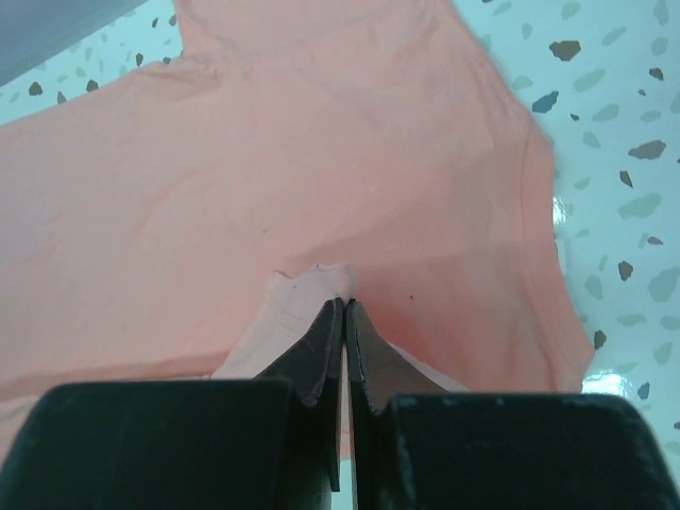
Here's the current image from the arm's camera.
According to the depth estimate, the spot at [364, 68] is 328mm from the camera.
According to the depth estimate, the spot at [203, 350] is 361mm from the camera.
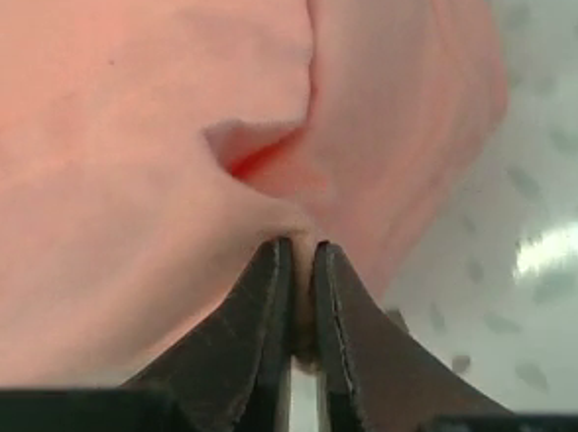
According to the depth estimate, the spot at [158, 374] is 86mm from the camera.
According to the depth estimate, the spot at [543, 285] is 350mm from the camera.
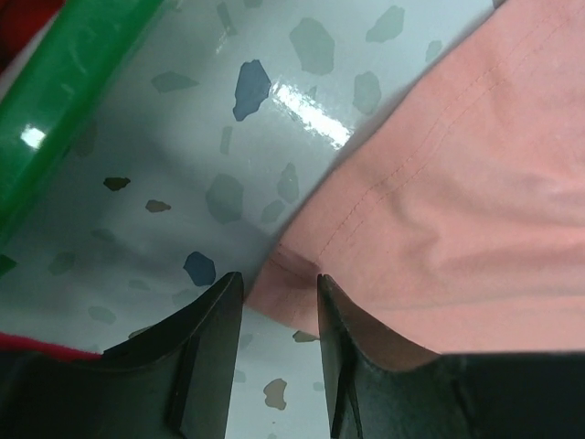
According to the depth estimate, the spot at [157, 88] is 124mm from the camera.
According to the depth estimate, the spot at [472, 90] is 146mm from the camera.
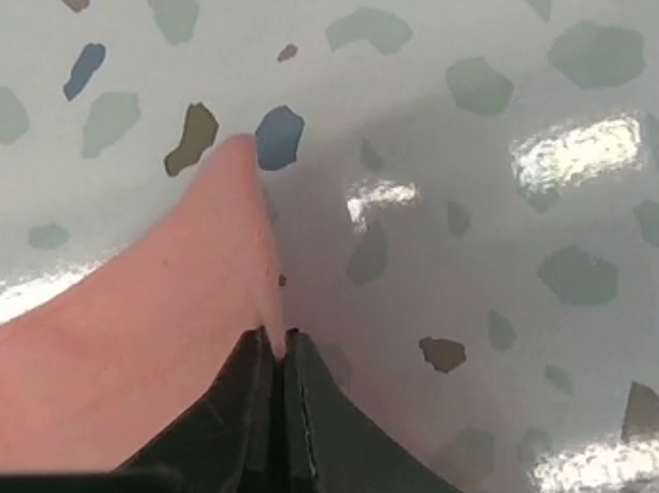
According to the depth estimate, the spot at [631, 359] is 178mm from the camera.
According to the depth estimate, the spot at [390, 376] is 187mm from the camera.
